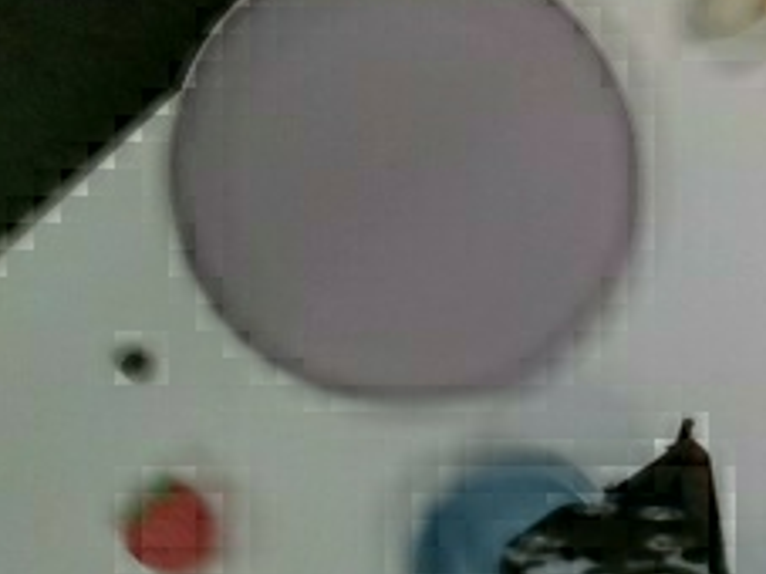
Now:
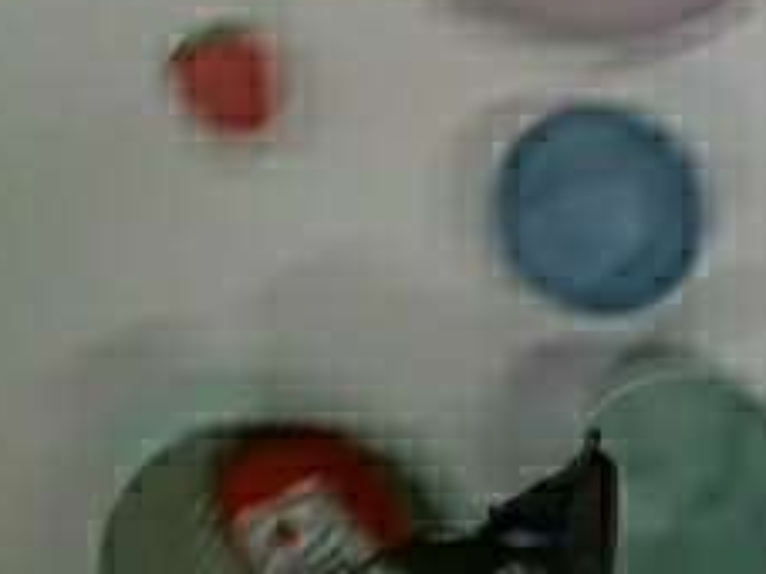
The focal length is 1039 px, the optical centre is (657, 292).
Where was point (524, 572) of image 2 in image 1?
on the gripper
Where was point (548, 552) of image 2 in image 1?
on the gripper
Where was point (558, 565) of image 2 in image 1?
on the gripper
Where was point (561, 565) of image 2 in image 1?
on the gripper
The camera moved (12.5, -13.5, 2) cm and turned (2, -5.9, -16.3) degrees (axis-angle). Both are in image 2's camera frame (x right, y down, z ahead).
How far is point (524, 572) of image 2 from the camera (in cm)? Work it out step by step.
Same point in image 1: it moves with the camera, so can't triangulate
Estimated depth ≈ 11.4 cm
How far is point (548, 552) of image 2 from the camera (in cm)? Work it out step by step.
Same point in image 1: it moves with the camera, so can't triangulate
Estimated depth ≈ 12.0 cm
